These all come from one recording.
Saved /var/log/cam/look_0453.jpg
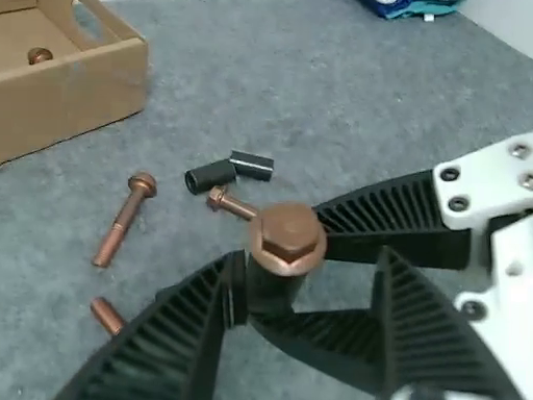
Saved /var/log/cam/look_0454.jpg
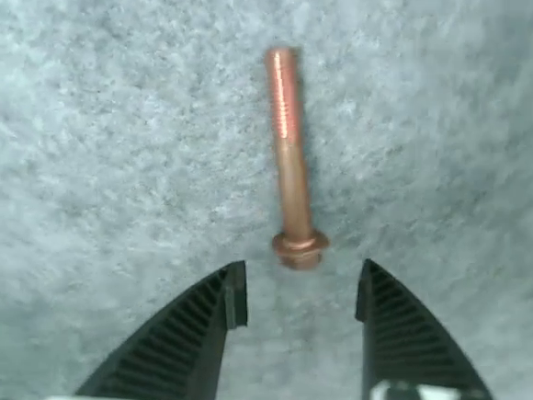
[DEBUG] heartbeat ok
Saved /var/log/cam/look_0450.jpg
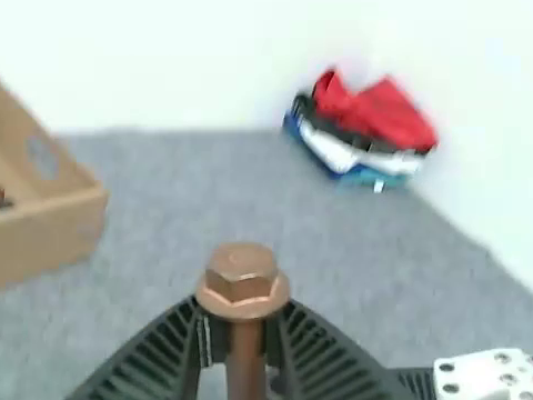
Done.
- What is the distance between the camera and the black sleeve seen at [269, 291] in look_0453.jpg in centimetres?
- around 13.3 centimetres
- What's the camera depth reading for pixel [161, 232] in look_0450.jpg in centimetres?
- around 47.9 centimetres
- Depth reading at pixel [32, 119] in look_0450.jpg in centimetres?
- around 43.5 centimetres
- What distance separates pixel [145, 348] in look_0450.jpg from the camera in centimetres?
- around 10.2 centimetres
